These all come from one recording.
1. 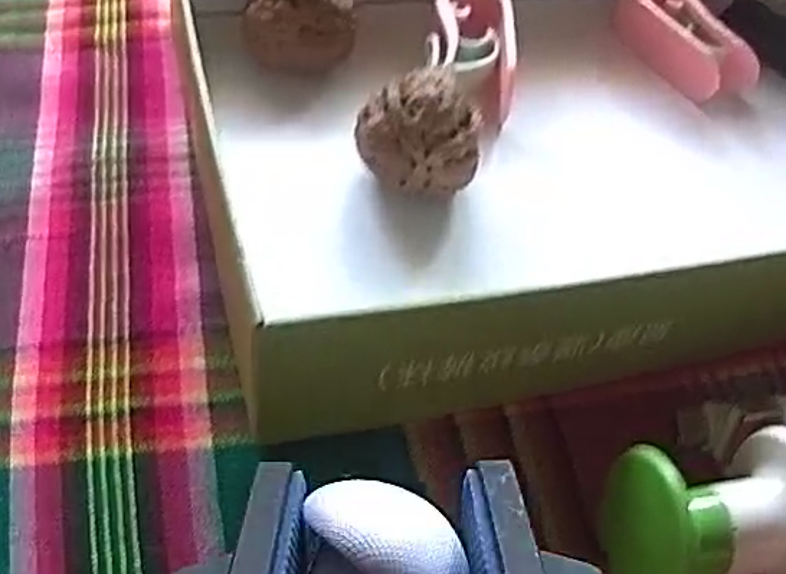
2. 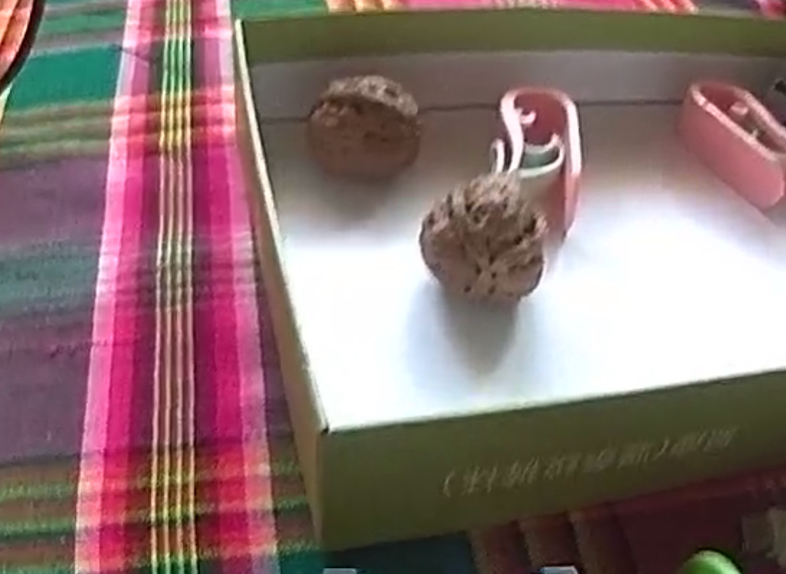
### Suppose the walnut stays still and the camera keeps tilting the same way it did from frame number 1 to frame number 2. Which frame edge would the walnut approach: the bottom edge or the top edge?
The bottom edge

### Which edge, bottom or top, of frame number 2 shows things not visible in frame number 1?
Top

